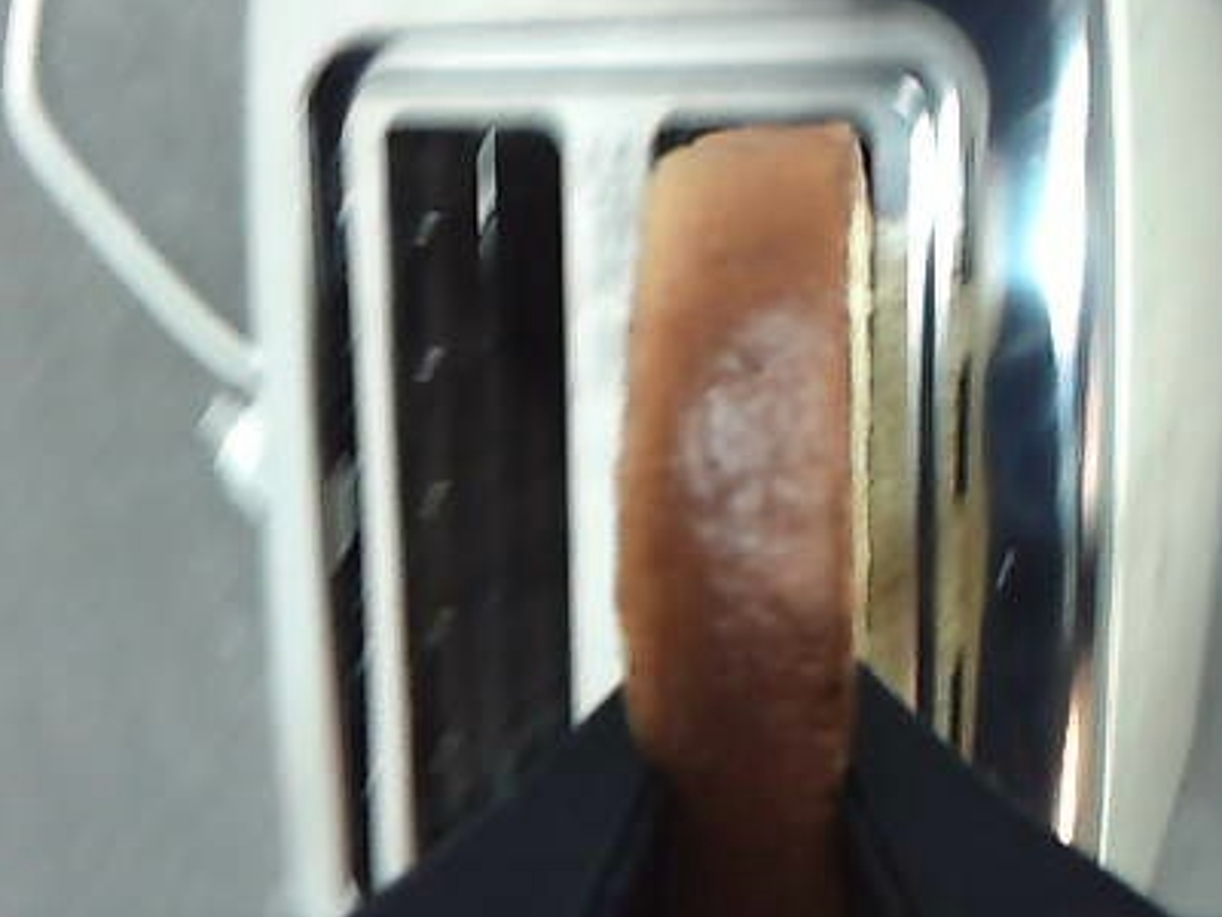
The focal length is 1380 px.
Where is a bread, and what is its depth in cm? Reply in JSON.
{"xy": [743, 533], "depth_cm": 9.1}
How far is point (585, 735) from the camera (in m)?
0.10
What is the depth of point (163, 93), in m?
0.49
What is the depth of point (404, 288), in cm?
25.1
